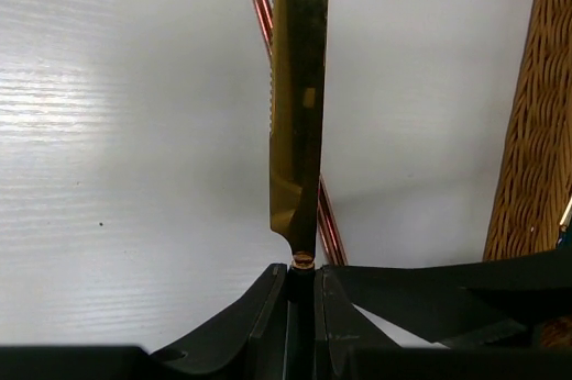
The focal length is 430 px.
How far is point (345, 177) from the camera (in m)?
0.297
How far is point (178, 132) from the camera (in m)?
0.247
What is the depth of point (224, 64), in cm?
24.7
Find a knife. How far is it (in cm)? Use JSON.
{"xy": [299, 104], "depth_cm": 12.3}
